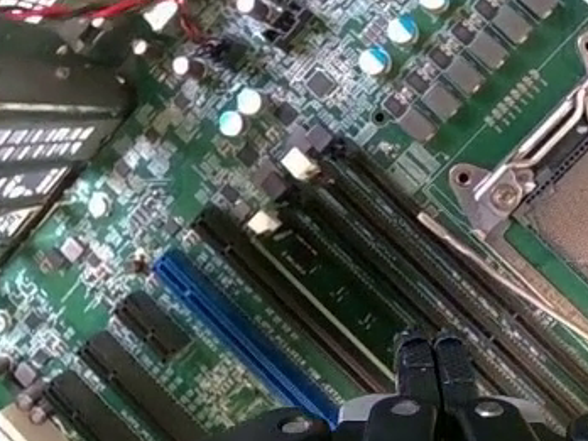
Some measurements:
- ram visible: Y
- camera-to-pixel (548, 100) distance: 193 mm
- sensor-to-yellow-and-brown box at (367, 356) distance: not visible
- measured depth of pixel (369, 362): 213 mm
